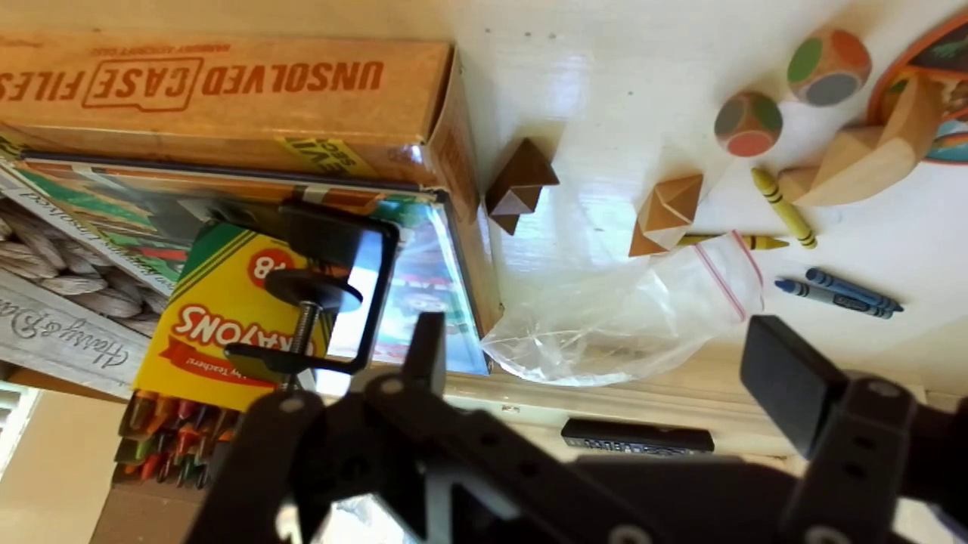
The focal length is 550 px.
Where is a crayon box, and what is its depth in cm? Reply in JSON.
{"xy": [220, 326], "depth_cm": 25.5}
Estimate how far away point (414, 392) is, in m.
0.11
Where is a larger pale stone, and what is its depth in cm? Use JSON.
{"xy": [870, 154], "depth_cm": 21.8}
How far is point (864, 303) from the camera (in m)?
0.36
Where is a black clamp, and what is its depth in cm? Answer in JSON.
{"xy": [378, 295], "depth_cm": 24.3}
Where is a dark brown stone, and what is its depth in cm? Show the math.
Location: (523, 180)
Endpoints: (500, 170), (537, 202)
Span in the image = sqrt((537 - 500)**2 + (202 - 170)**2) = 49 px
Physical span ~ 2.5 cm
Distance = focal length * physical span / span in the image = 550 * 2.5 / 49 = 28.1 cm
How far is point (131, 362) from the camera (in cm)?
41.6
